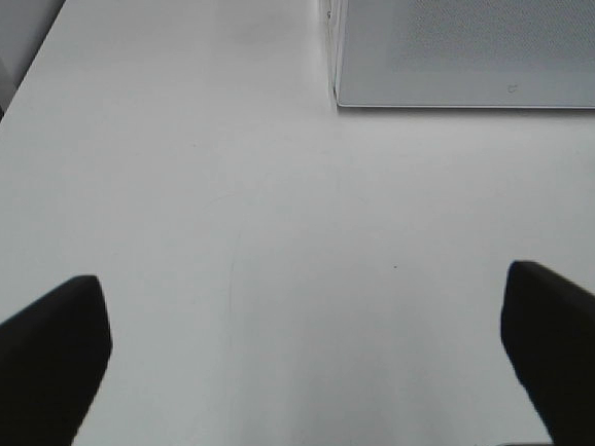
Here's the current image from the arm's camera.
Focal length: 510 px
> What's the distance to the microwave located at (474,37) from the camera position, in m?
The camera is 0.456 m from the microwave located at (474,37).
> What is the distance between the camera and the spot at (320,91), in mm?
553 mm, roughly.
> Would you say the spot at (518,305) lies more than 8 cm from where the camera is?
yes
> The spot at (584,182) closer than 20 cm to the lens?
no
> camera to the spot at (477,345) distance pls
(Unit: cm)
Maybe 37.5 cm.
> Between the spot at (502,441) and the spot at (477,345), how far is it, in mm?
It's about 65 mm.
